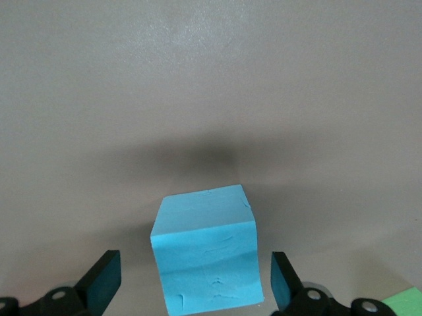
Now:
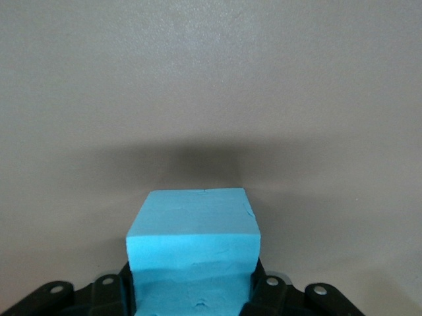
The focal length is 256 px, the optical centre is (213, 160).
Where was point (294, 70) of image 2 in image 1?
[279, 80]
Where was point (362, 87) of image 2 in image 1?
[340, 91]
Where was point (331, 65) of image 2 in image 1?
[311, 74]
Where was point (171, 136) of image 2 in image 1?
[176, 143]
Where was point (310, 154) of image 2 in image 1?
[298, 151]
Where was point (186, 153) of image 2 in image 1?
[190, 156]
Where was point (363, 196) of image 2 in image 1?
[347, 185]
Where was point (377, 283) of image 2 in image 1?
[365, 261]
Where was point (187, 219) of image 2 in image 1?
[195, 213]
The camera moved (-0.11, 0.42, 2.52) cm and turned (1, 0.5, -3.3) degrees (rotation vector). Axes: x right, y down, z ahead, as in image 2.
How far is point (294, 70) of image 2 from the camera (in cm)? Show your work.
In image 1: (279, 80)
Lens distortion: small
Without the rotation = (279, 80) rotated by (-1, -0.5, 3.3) degrees = (281, 89)
Parallax in y = 89 − 70 = 19 px
Pixels from centre = 89 − 160 = -71 px
Depth = (focal length × move down − pixels from centre × move ahead) ÷ parallax = (256 × 0.42 − (-71) × 2.52) ÷ 19 = (107.52 − (-178.92)) ÷ 19 = 286.44 ÷ 19 = 15.1 cm
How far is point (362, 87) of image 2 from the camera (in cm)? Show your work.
In image 1: (340, 91)
Lens distortion: small
Without the rotation = (340, 91) rotated by (-1, -0.5, 3.3) degrees = (340, 103)
Parallax in x = 340 − 362 = -22 px
Pixels from centre = 340 − 213 = 127 px
Depth = (focal length × move right − pixels from centre × move ahead) ÷ parallax = (256 × (-0.11) − 127 × 2.52) ÷ (-22) = (-28.16 − 320.04) ÷ (-22) = -348.2 ÷ (-22) = 15.8 cm
